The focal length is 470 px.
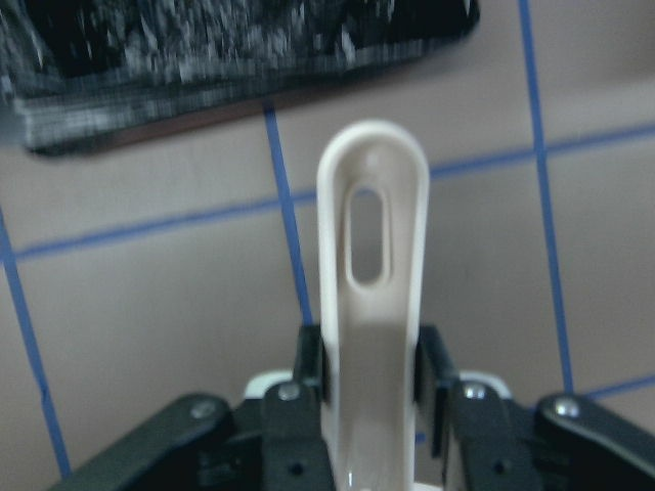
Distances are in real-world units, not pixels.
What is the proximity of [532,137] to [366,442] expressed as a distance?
0.36 m

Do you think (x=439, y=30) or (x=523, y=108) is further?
(x=523, y=108)

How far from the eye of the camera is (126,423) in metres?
0.41

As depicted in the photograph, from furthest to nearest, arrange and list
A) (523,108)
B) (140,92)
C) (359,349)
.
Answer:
(523,108) → (140,92) → (359,349)

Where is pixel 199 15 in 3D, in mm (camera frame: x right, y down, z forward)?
(-113, -194, 402)

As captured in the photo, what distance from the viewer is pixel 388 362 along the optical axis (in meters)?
0.16

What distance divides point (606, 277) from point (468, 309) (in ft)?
0.45

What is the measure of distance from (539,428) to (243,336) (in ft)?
1.10

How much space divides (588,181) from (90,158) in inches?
17.55

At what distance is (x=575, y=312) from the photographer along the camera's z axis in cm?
43.9

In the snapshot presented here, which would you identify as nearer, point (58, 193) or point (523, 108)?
point (58, 193)

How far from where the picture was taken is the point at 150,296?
1.339 ft

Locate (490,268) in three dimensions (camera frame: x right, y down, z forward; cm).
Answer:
(14.4, 2.2, 43.0)

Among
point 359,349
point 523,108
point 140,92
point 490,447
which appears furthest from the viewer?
point 523,108

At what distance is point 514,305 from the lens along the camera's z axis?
0.43 metres

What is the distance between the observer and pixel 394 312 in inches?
6.07

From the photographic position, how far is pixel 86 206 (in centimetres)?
40.2

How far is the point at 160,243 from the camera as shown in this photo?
40.9cm

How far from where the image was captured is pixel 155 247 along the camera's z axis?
40.9 centimetres

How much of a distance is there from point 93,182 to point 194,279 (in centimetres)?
11.8

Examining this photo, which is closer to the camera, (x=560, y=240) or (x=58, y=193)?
(x=58, y=193)

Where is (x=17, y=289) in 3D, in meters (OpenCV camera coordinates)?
(-0.267, 0.039, 0.401)

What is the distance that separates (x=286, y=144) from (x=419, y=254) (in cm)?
29.1
